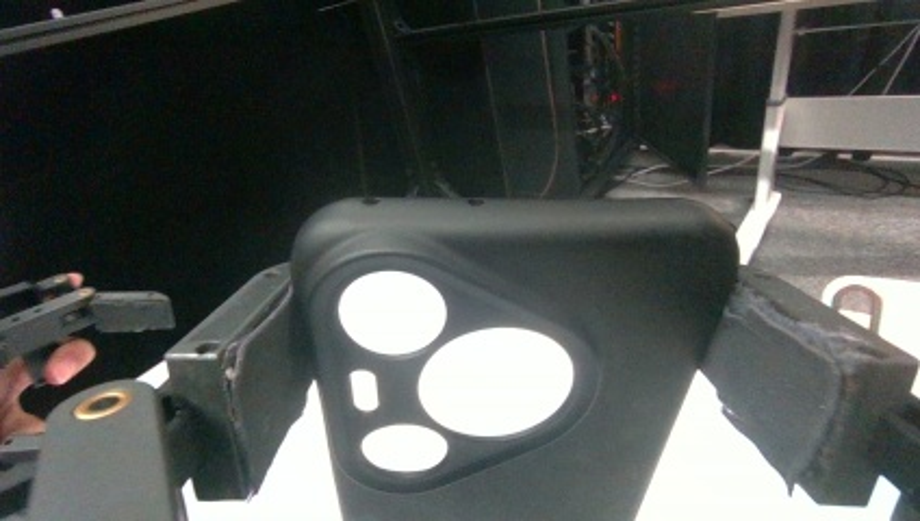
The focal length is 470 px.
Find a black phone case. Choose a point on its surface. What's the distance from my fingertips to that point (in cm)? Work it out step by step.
Where the fingertips would meet: at (496, 286), depth ~ 11.2 cm
Black phone case: at (510, 359), depth ~ 8.3 cm
Forward = object depth - fingertip depth = 8.3 - 11.2 = -2.9 cm
Right of the fingertips ~ 0.0 cm
Down from the fingertips ~ 1.1 cm
Total distance = sqrt(forward**2 + right**2 + down**2) = sqrt((-2.9)**2 + 0.0**2 + 1.1**2) = 3.1 cm
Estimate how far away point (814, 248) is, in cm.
141.1
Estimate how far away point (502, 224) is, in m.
0.076
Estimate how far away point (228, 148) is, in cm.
116.6
